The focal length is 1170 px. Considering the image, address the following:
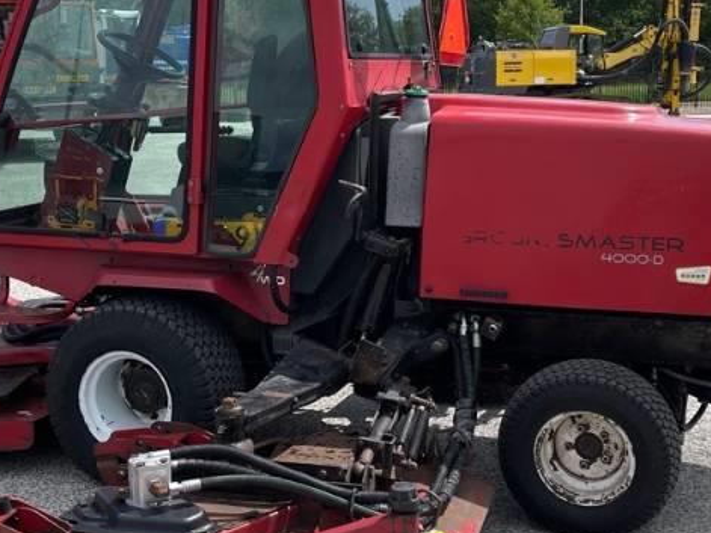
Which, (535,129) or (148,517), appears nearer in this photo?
(148,517)

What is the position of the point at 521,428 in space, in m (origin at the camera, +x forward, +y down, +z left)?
(3.86, 0.53, -0.54)

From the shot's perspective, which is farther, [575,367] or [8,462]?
[8,462]

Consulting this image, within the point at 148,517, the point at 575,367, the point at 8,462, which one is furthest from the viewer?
the point at 8,462

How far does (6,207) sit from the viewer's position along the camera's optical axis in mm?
4537

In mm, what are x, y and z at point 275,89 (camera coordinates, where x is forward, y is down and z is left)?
(4167, -636, 288)

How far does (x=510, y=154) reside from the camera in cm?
387

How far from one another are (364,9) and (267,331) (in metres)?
1.27

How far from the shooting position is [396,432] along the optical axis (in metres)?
3.76

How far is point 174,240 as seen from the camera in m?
4.28

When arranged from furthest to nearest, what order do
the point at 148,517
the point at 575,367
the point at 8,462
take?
1. the point at 8,462
2. the point at 575,367
3. the point at 148,517

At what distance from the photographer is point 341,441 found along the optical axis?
3.96 m

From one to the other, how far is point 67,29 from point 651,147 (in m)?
2.17

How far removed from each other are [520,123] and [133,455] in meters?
1.64

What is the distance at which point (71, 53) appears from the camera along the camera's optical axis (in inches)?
170

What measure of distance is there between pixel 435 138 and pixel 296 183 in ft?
1.75

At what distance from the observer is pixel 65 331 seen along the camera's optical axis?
4.62 meters

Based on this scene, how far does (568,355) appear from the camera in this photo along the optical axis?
4.07 m

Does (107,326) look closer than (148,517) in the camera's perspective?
No

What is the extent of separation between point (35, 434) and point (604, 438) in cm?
215

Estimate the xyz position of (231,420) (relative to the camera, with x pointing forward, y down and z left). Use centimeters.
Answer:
(359, 47, 38)

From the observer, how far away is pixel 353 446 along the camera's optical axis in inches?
153

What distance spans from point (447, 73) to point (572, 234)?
188cm
